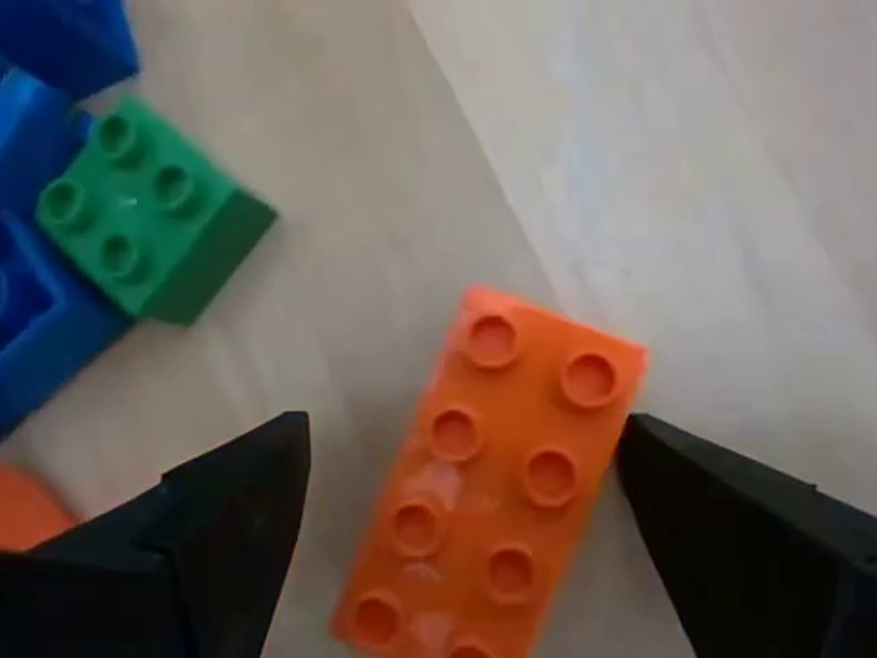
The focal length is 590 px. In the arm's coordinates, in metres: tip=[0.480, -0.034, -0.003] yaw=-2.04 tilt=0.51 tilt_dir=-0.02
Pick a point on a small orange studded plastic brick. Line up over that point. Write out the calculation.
Small orange studded plastic brick: at (485, 503)
Going straight down, the gripper lands at: (473, 433)
Error right in the picture ≈ 0.005 m
Error up in the picture ≈ -0.008 m
Picture right, in the arm's axes = (cos(yaw), sin(yaw)) = (cos(-2.04), sin(-2.04)) = (-0.452, -0.892)
Picture up, in the arm's axes = (-sin(yaw), cos(yaw)) = (0.892, -0.452)
Move = error right × picture right + error up × picture up = 0.005 × (-0.452, -0.892) + (-0.008) × (0.892, -0.452) = (-0.009, -0.001) m
New position = tip + move = (0.480, -0.034) + (-0.009, -0.001) = (0.471, -0.035) m
Distance to move = √((-0.009)² + (-0.001)²) = 0.009 m
Lined up before moving (within 0.02 m)? 0.009 < 0.02, so yes
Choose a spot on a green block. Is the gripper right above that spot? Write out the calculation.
Green block: at (148, 218)
Going straight down, the gripper lands at: (473, 433)
Error right in the picture ≈ -0.055 m
Error up in the picture ≈ 0.038 m
Picture right, in the arm's axes = (cos(yaw), sin(yaw)) = (cos(-2.04), sin(-2.04)) = (-0.452, -0.892)
Picture up, in the arm's axes = (-sin(yaw), cos(yaw)) = (0.892, -0.452)
Move = error right × picture right + error up × picture up = -0.055 × (-0.452, -0.892) + 0.038 × (0.892, -0.452) = (0.059, 0.032) m
New position = tip + move = (0.480, -0.034) + (0.059, 0.032) = (0.539, -0.002) m
Distance to move = √(0.059² + 0.032²) = 0.067 m
Lined up (within 0.02 m)? 0.067 ≥ 0.02, so no
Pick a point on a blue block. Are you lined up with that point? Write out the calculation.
Blue block: at (63, 37)
Going straight down, the gripper lands at: (473, 433)
Error right in the picture ≈ -0.078 m
Error up in the picture ≈ 0.077 m
Picture right, in the arm's axes = (cos(yaw), sin(yaw)) = (cos(-2.04), sin(-2.04)) = (-0.452, -0.892)
Picture up, in the arm's axes = (-sin(yaw), cos(yaw)) = (0.892, -0.452)
Move = error right × picture right + error up × picture up = -0.078 × (-0.452, -0.892) + 0.077 × (0.892, -0.452) = (0.104, 0.035) m
New position = tip + move = (0.480, -0.034) + (0.104, 0.035) = (0.584, 0.001) m
Distance to move = √(0.104² + 0.035²) = 0.110 m
Lined up (within 0.02 m)? 0.110 ≥ 0.02, so no
